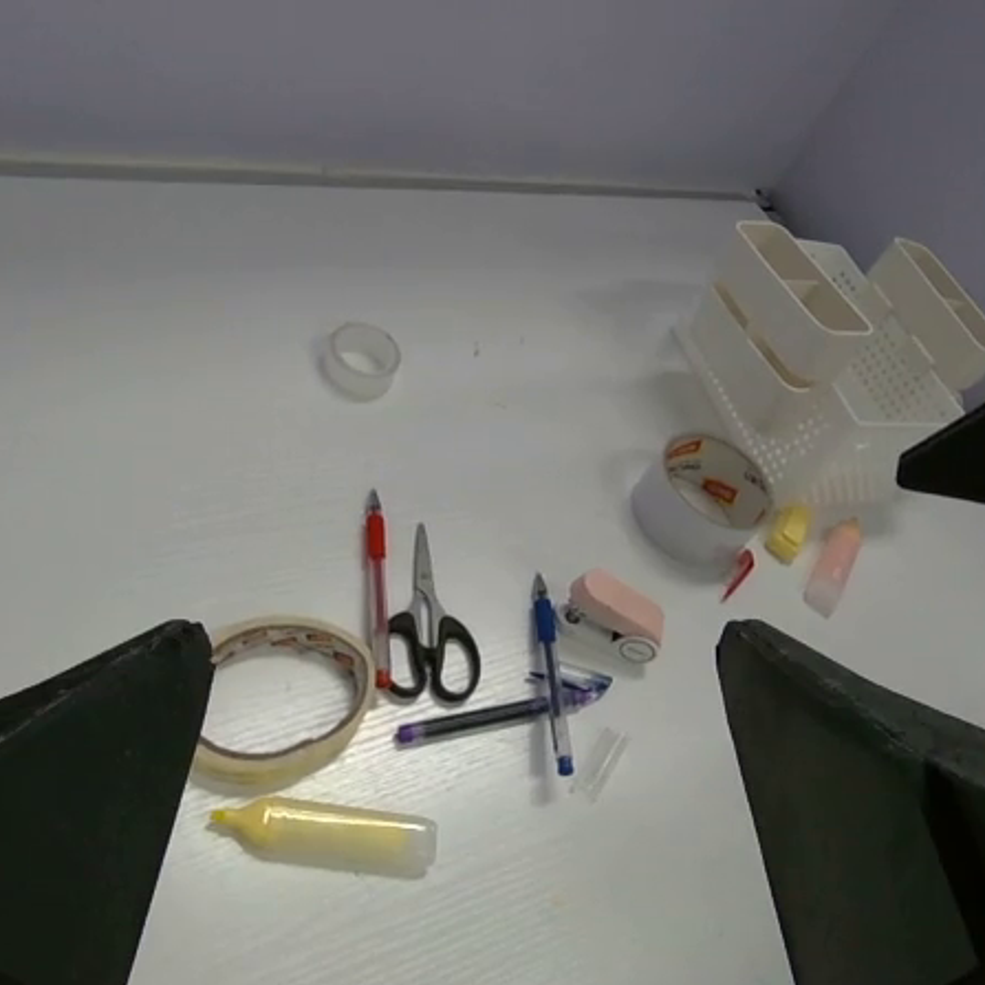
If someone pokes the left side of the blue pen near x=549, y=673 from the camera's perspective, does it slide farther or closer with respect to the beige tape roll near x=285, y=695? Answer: farther
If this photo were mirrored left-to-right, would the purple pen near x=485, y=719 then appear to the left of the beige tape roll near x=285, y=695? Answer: yes
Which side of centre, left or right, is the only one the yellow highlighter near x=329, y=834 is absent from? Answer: right
